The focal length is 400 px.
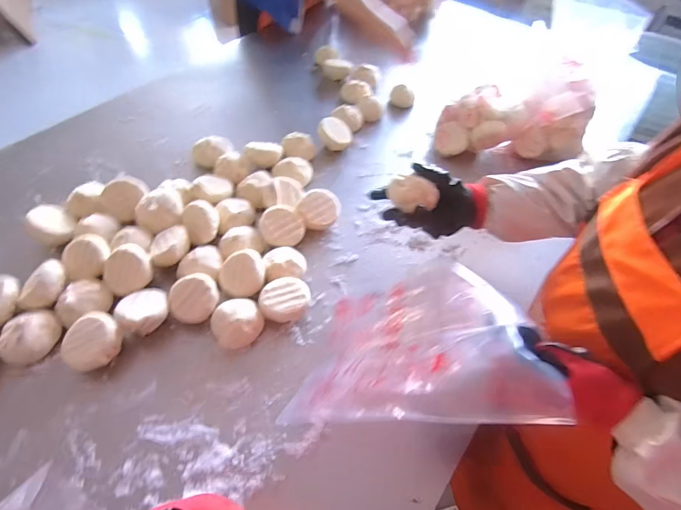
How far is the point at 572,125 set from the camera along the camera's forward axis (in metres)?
0.876

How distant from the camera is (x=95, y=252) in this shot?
67.1 cm

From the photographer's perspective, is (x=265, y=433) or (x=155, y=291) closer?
(x=265, y=433)

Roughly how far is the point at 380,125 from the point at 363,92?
91mm

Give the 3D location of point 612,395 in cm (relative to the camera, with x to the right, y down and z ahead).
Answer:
(26.0, 13.4, 38.5)

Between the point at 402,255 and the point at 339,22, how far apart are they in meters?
1.096

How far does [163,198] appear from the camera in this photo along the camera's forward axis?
728 millimetres

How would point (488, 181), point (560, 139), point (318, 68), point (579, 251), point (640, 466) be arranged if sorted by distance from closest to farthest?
point (640, 466), point (579, 251), point (488, 181), point (560, 139), point (318, 68)

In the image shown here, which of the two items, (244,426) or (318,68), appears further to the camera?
(318,68)

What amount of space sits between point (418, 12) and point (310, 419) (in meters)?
1.370

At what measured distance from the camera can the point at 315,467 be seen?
0.526 meters

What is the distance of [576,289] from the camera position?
484 millimetres

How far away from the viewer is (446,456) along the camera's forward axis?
21.10 inches

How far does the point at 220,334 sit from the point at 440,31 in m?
1.253

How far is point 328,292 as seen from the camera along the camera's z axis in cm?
69.5

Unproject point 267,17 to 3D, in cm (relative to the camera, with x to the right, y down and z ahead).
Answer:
(-23.3, -75.5, 128.0)

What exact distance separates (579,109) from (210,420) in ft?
2.933

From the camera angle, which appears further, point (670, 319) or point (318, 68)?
point (318, 68)

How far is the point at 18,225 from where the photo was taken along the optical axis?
76.6cm

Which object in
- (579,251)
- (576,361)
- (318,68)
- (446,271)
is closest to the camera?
(576,361)

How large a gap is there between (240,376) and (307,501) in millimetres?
193

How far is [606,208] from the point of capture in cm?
47.5

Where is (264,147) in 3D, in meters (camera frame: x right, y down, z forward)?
(-0.157, -0.223, 0.835)
